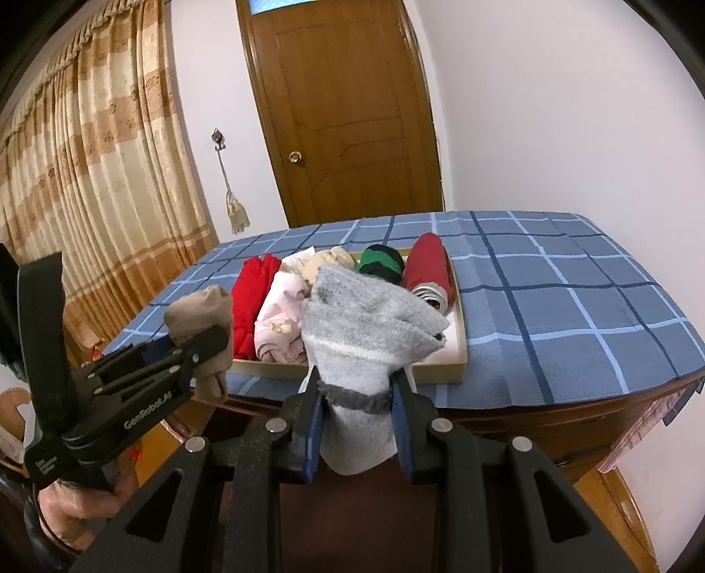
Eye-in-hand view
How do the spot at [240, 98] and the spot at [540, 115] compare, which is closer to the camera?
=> The spot at [540, 115].
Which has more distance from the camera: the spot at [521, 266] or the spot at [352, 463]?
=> The spot at [521, 266].
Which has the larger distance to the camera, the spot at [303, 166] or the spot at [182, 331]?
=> The spot at [303, 166].
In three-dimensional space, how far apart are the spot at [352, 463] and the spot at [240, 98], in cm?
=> 155.2 cm.
